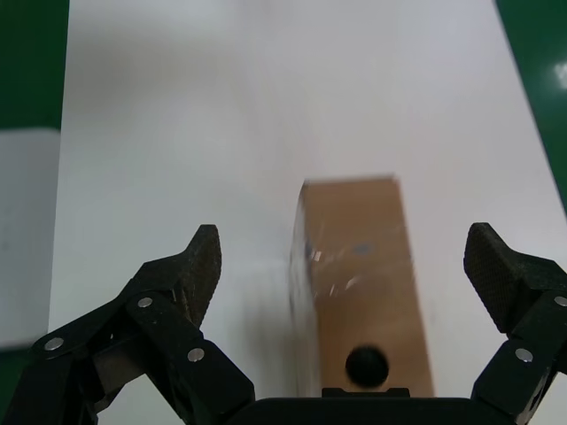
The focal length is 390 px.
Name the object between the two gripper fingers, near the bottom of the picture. A brown box-shaped object
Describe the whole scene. A black robot gripper with two open fingers is seen from above a white surface. Between the fingers is a brown, box-like object with shiny clear material on it and a dark round spot near its lower end. Green areas show at the sides of the white surface.
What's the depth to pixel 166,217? The camera is 0.443 metres from pixel 166,217.
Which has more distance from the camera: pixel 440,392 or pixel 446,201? Pixel 446,201, it's more distant.
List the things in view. Black gripper fingers, brown box-like object, white surface, green background
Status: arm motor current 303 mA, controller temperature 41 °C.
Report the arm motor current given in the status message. The arm motor current is 303 mA.
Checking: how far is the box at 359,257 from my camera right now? It's 0.197 metres away.
